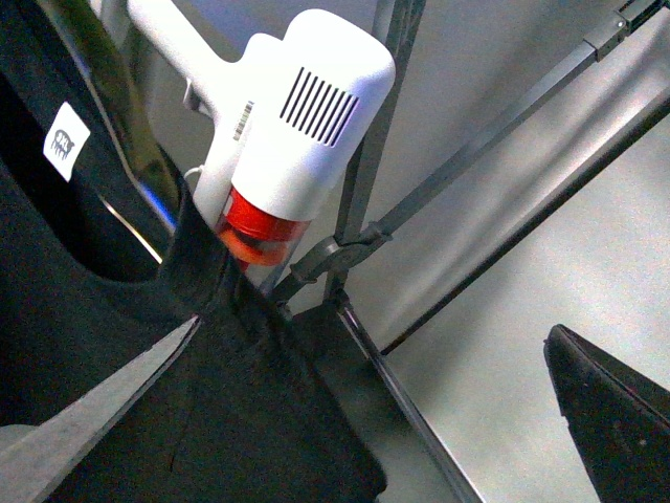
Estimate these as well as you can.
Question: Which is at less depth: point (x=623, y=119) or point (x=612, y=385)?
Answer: point (x=612, y=385)

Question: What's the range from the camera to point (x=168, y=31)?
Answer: 35cm

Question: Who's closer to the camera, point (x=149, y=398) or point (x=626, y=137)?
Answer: point (x=149, y=398)

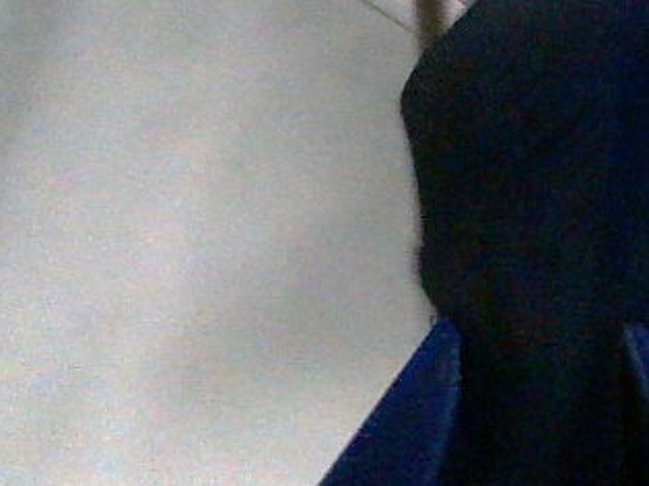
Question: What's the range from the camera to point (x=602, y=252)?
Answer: 10cm

